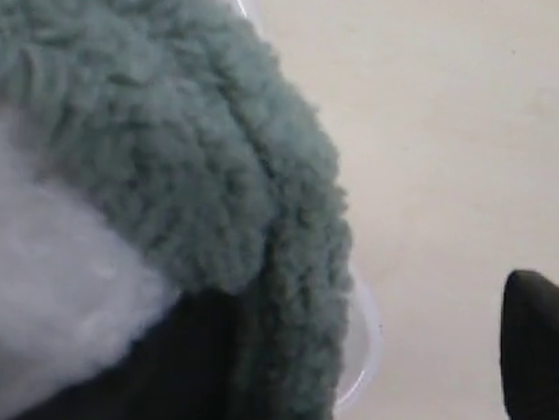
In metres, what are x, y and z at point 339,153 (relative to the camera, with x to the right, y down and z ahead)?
(0.027, -0.025, 0.298)

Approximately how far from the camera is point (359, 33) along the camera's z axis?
302mm

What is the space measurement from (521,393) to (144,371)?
0.058m

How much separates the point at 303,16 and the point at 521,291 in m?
0.214

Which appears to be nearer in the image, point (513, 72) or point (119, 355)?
point (119, 355)

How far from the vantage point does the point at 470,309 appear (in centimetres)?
32.8

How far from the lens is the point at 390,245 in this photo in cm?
31.0

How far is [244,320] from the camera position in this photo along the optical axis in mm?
114

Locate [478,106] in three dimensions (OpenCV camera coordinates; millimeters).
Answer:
(100, -52, 328)

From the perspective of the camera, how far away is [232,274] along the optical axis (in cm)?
10.8

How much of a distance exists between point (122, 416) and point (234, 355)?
42 millimetres

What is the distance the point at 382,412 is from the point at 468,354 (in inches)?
2.12

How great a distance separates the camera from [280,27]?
28.7 cm

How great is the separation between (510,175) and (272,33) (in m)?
0.145

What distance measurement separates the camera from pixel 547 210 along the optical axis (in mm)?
346

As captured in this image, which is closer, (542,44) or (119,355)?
(119,355)

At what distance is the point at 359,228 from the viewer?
0.304 metres

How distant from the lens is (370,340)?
0.307 metres

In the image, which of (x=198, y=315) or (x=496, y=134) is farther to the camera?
(x=496, y=134)

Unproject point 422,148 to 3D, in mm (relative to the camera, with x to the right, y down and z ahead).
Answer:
(69, -30, 316)
